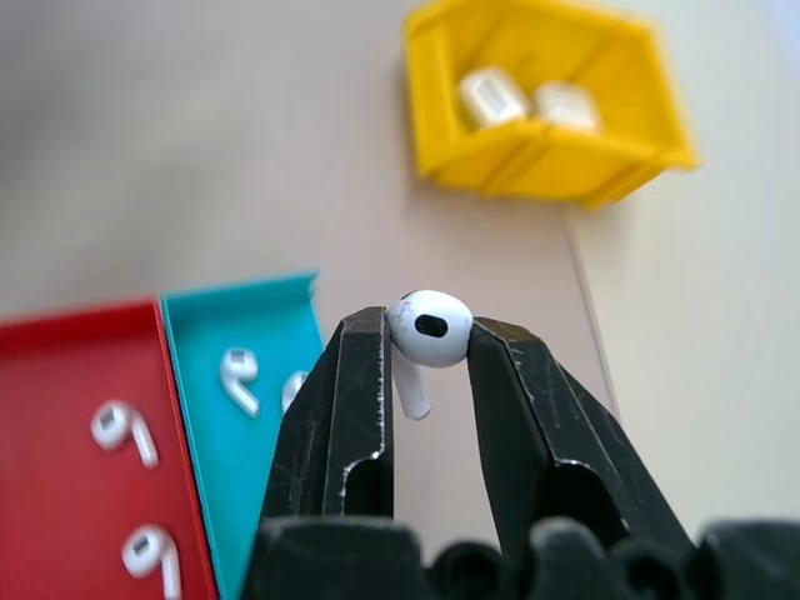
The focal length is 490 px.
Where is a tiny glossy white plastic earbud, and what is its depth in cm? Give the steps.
Position in the image: (240, 365)
Endpoints: (238, 347), (240, 406)
Size in pixels = √((240 - 238)² + (406 - 347)²) = 59 px
Real size ≈ 2.6 cm
Depth = focal length × real size / size in pixels = 490 × 2.6 / 59 = 21.6 cm
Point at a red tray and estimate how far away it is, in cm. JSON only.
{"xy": [73, 496], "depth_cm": 18.7}
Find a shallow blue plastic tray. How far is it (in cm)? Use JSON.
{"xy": [265, 318], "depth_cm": 22.9}
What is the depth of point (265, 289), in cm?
22.9
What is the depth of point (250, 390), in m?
0.218
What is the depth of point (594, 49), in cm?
33.5
